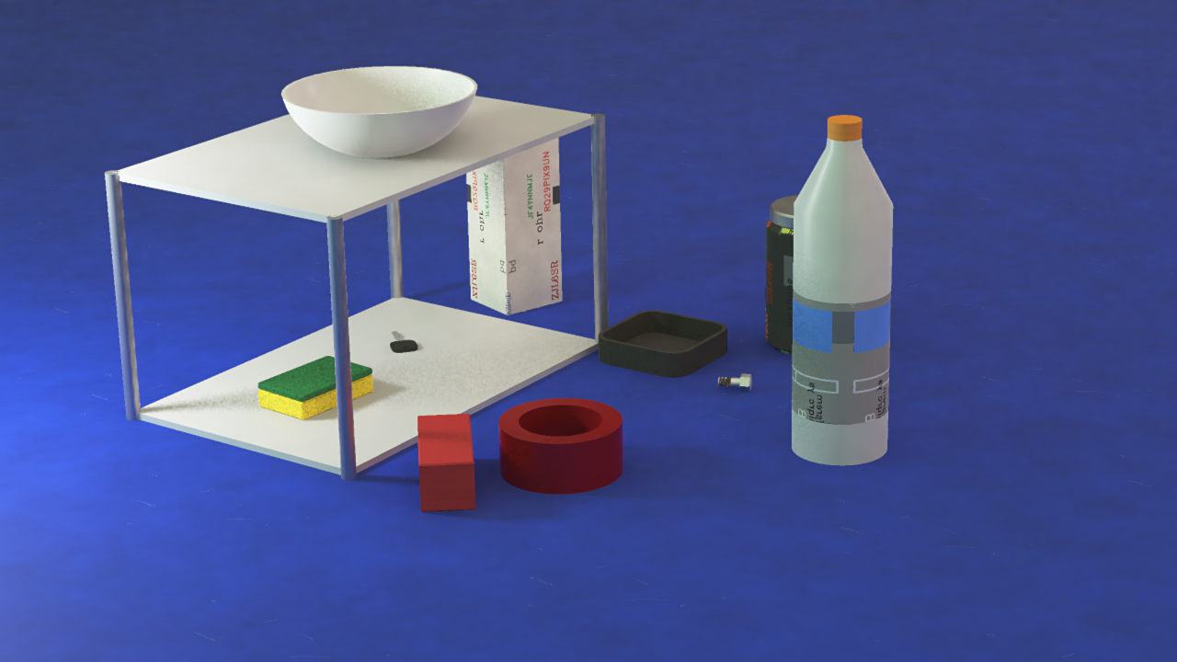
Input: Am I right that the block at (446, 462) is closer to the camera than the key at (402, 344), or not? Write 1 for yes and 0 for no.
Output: 1
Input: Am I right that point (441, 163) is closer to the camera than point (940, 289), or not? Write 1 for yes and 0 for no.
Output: 1
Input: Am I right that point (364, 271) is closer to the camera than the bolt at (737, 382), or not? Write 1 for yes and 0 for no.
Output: 0
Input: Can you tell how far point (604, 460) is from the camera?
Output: 2.20 meters
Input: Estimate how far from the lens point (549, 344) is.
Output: 2.54 meters
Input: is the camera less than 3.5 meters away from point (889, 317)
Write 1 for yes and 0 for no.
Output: 1
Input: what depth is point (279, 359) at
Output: 2.51 meters
